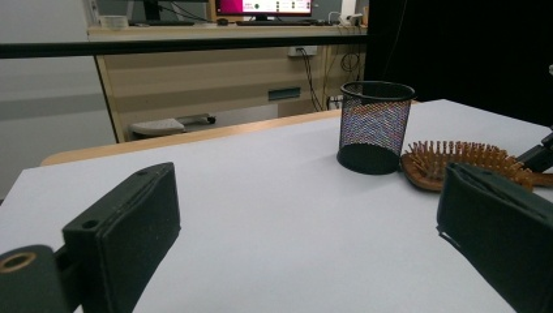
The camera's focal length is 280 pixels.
If this photo were placed immediately to the right of another photo, would the wooden hairbrush be closer to the join than to this photo's outer edge?
Answer: no
If the image were rotated by two quarter turns, would the wooden hairbrush sit on the right or left?
Answer: left
